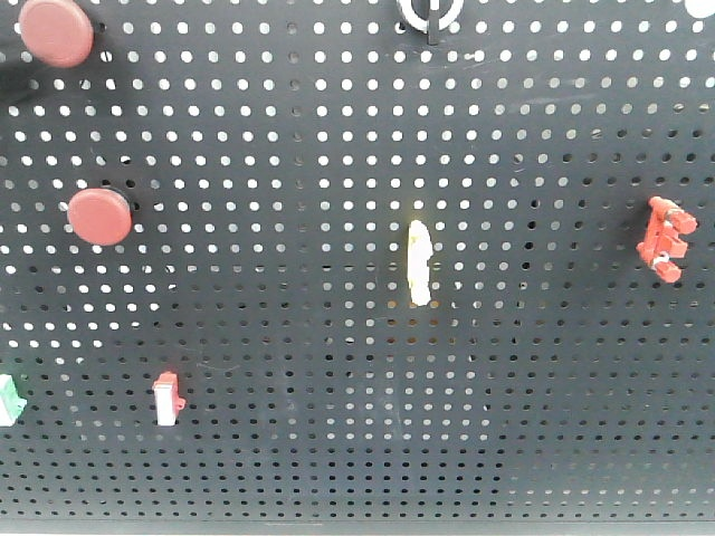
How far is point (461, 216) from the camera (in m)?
0.374
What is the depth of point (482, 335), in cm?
41.6
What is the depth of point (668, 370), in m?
0.430
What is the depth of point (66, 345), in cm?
41.9
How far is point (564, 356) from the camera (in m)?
0.427
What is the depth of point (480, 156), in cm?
35.6
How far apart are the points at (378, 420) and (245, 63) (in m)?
0.289
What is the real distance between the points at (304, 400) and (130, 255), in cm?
17.5
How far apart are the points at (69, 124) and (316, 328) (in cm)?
21.4
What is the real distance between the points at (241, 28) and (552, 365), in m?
0.328
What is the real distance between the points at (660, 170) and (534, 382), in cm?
18.2
